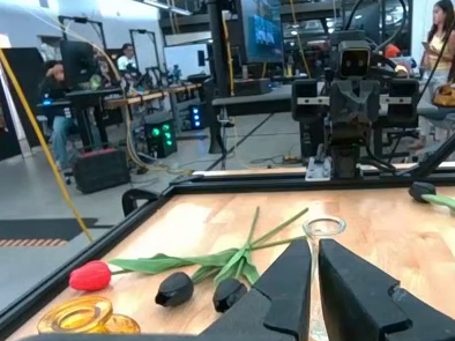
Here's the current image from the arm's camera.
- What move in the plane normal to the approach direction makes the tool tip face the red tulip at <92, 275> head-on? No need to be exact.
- 24cm left, then 19cm down
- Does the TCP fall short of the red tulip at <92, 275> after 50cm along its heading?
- no
